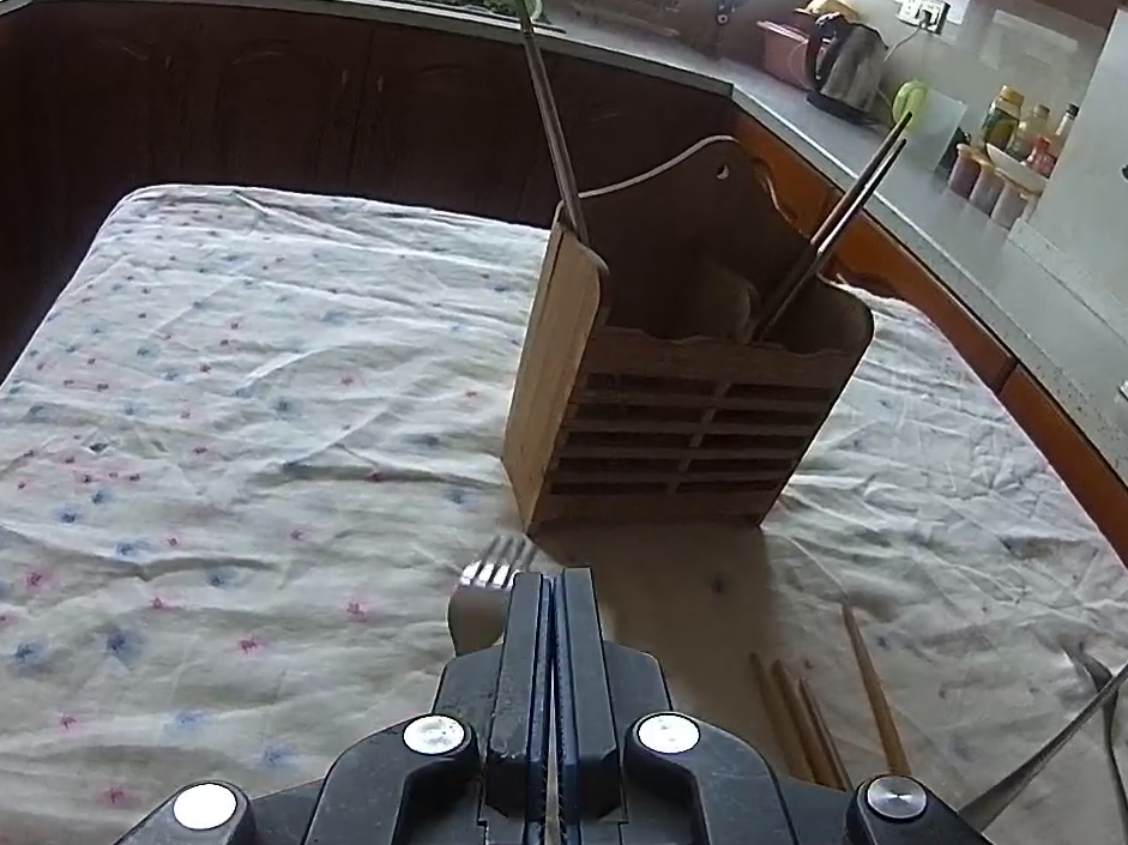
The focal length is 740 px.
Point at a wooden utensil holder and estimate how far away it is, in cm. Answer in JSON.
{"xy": [640, 408], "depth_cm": 32.0}
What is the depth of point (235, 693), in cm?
24.5
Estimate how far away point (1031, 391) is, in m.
0.65
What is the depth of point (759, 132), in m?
1.27
